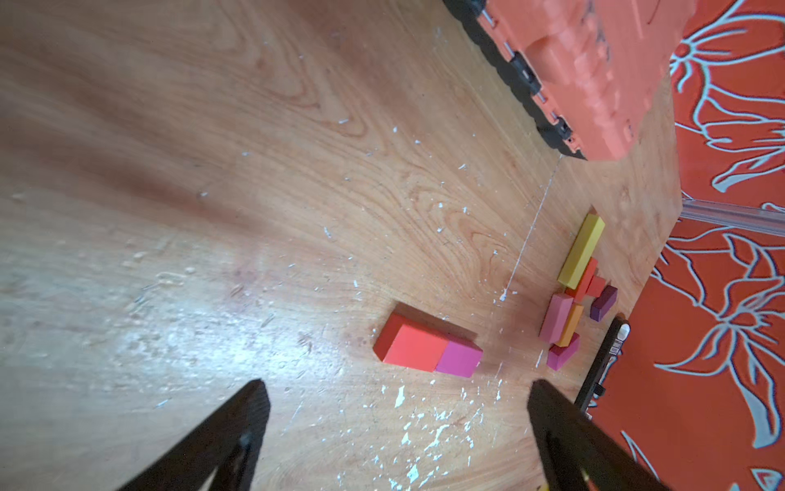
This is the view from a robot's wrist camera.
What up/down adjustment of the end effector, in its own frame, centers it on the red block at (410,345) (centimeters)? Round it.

For the arm to point straight at the red block at (410,345), its up/down shift in gripper coordinates is 7 centimeters down.

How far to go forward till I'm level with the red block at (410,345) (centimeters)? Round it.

About 9 centimeters along the axis.

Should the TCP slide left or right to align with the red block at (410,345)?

Pretty sure it's right.

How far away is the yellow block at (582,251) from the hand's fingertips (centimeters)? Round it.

About 34 centimeters straight-line.

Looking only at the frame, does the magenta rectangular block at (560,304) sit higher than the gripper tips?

Yes.

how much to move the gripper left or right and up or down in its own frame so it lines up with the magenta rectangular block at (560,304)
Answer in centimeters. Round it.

Aligning the claw with the magenta rectangular block at (560,304) in the gripper's frame takes 21 centimeters to the right and 14 centimeters down.

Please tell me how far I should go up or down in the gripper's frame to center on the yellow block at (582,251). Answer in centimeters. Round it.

The gripper's vertical error to the yellow block at (582,251), expressed in its own frame, is 8 centimeters down.

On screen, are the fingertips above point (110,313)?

No.

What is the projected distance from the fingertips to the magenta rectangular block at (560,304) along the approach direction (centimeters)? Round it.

It's 21 centimeters.

